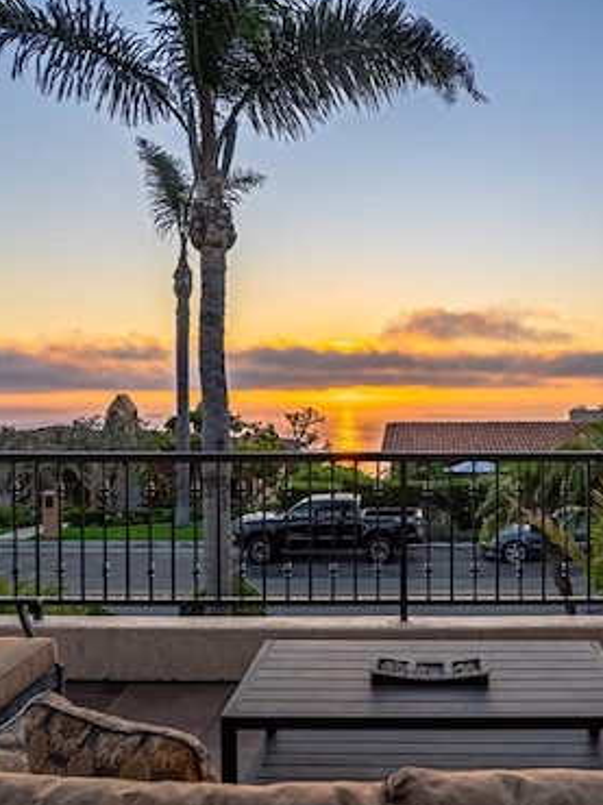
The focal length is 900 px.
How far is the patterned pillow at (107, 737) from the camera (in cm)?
126.7
